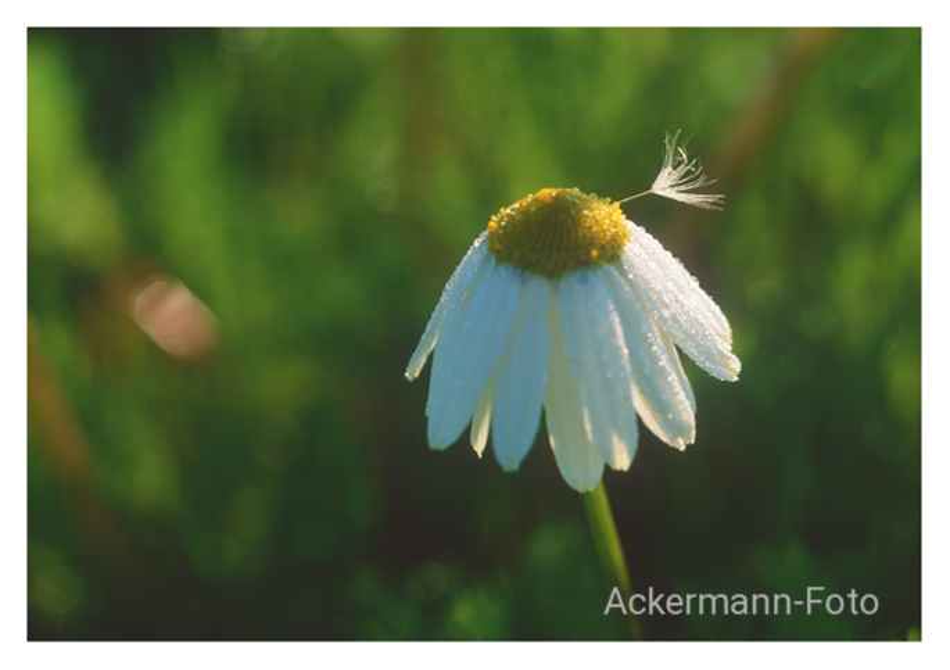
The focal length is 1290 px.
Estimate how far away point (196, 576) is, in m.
0.134
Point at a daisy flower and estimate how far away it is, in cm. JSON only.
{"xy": [573, 332], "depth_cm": 7.8}
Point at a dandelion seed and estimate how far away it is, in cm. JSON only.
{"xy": [683, 178], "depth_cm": 9.6}
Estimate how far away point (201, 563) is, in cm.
13.3
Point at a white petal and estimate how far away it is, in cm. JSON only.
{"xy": [567, 415], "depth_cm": 7.9}
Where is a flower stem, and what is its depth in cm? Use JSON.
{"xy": [610, 548], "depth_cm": 8.7}
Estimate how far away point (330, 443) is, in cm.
13.2
